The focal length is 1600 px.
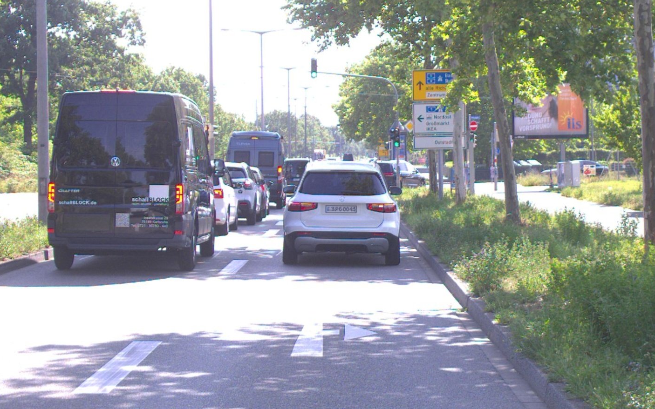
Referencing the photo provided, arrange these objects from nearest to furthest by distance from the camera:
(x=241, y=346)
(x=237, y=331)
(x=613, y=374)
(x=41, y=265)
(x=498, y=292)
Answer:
(x=613, y=374) < (x=241, y=346) < (x=237, y=331) < (x=498, y=292) < (x=41, y=265)

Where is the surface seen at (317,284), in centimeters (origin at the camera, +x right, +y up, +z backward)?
(-13, -104, -2075)

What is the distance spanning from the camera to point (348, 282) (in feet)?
69.7

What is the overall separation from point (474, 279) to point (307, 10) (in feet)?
137

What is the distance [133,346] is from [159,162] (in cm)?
858

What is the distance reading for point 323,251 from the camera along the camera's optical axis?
79.2 feet

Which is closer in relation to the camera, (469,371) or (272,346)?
(469,371)

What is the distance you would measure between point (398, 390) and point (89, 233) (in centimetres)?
1152

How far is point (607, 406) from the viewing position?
8994 mm

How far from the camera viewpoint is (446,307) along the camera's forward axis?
57.7ft

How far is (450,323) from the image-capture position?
15734 mm

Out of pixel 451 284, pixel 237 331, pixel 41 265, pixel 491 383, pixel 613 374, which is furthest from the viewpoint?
pixel 41 265

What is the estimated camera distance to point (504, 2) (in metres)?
32.7

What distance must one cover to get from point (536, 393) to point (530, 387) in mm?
347

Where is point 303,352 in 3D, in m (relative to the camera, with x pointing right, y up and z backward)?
(-0.19, -1.21, -13.17)

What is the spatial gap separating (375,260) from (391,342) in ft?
39.4

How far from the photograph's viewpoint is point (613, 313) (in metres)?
11.9

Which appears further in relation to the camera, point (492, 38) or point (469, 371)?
point (492, 38)

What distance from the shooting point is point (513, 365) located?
40.6 ft

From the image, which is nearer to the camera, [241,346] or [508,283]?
[241,346]

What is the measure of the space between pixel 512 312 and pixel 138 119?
8.82m

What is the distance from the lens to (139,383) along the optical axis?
11.5 meters

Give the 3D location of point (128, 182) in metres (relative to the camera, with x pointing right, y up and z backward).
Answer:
(-2.71, 0.30, -21.84)
